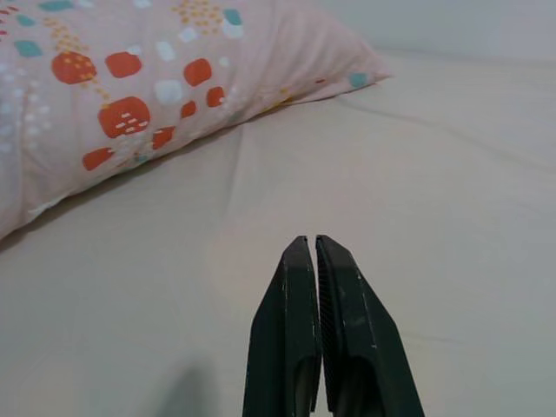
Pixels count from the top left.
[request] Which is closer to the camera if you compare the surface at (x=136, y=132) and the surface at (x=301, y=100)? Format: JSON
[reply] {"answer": "surface at (x=136, y=132)"}
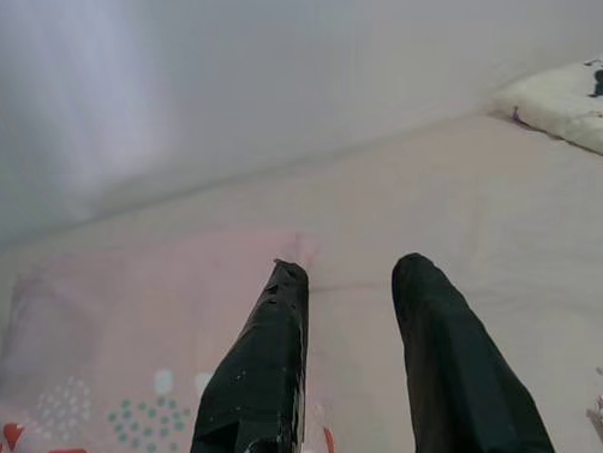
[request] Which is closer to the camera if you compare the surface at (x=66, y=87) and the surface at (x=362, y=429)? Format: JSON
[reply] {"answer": "surface at (x=362, y=429)"}
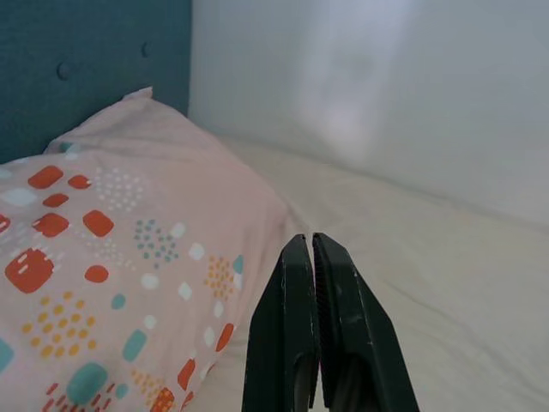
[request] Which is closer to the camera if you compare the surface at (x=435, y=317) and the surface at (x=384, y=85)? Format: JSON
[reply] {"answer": "surface at (x=435, y=317)"}
